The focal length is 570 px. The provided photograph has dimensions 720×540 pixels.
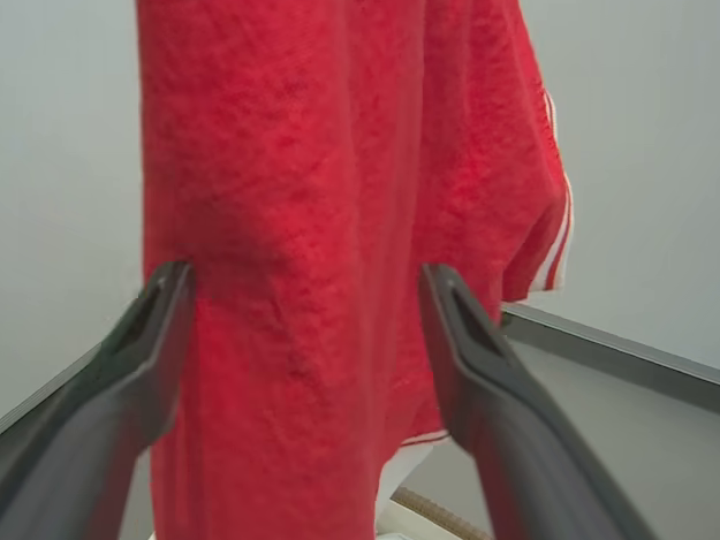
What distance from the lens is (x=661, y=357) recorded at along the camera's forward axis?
664 mm

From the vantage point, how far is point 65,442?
0.226 feet

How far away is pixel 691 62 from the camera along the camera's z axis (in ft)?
1.628

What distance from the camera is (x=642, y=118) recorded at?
0.538 meters

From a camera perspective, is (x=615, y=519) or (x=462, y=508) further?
(x=462, y=508)

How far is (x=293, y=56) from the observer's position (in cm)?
9.8

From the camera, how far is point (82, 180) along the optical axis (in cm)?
56.5

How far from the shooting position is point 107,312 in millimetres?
654

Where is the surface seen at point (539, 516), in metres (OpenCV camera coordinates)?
(0.020, 0.028, 0.068)

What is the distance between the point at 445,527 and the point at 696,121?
403mm

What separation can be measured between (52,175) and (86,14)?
0.538 feet

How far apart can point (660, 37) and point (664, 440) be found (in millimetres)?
424

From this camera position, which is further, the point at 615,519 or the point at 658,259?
the point at 658,259

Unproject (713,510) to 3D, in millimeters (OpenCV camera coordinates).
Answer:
(342, 233, 602)

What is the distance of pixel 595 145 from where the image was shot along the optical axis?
571mm

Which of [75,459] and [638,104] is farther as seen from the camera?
[638,104]

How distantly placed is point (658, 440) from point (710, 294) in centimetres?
17.6
